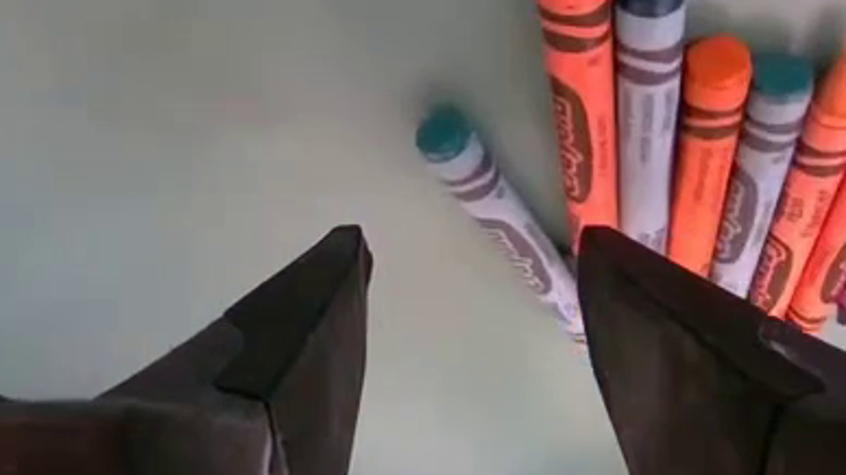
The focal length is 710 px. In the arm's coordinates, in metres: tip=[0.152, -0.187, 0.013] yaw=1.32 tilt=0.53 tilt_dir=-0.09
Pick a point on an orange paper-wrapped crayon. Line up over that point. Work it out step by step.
Orange paper-wrapped crayon: pixel (587, 153)
Going straight down, the gripper lands at: (454, 158)
Offset right in the picture ≈ 0.024 m
Offset up in the picture ≈ -0.001 m
Picture right, in the arm's axes = (cos(yaw), sin(yaw)) = (cos(1.32), sin(1.32)) = (0.248, 0.969)
Picture up, in the arm's axes = (-sin(yaw), cos(yaw)) = (-0.969, 0.248)
Move = offset right × picture right + offset up × picture up = 0.024 × (0.248, 0.969) + (-0.001) × (-0.969, 0.248) = (0.007, 0.023) m
Goal = tip + move = (0.152, -0.187) + (0.007, 0.023) = (0.159, -0.164) m
Distance to move = √(0.007² + 0.023²) = 0.024 m
Lined up before the move (within 0.02 m)? 0.024 ≥ 0.02, so no
